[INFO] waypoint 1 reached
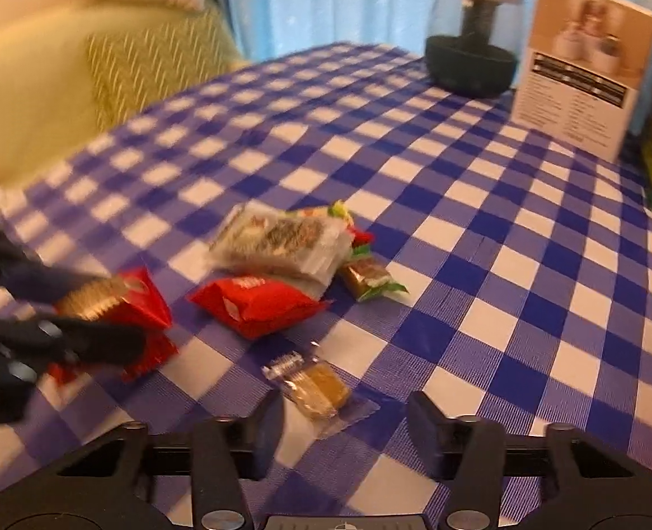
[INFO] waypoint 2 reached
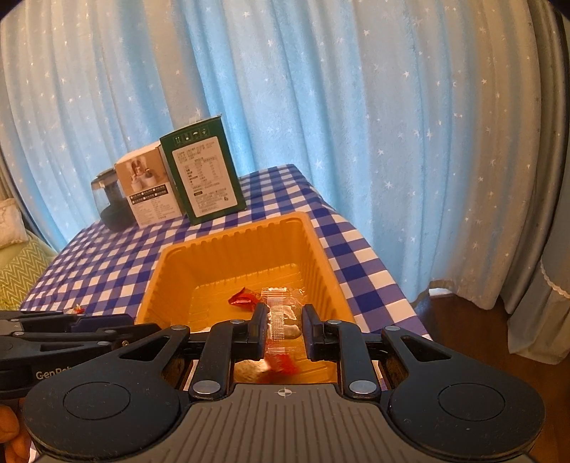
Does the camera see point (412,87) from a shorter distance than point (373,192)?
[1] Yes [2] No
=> [1]
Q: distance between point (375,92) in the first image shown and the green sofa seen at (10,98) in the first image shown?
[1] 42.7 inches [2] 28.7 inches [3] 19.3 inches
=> [1]
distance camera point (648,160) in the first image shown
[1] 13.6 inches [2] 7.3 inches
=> [1]
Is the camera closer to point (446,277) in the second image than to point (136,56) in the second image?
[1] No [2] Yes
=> [1]
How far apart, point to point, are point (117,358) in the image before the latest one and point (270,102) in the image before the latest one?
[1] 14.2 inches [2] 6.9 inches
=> [1]
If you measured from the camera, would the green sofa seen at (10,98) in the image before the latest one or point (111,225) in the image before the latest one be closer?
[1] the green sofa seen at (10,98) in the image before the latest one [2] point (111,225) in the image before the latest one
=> [2]
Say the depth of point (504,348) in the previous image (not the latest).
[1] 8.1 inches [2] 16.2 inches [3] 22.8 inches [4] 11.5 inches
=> [1]
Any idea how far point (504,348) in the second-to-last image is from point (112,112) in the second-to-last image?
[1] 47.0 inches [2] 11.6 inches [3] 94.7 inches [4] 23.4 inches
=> [1]
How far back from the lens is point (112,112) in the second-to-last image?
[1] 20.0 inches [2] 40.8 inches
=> [2]
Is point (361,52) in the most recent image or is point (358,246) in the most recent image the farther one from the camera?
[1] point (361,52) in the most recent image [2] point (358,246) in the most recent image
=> [1]
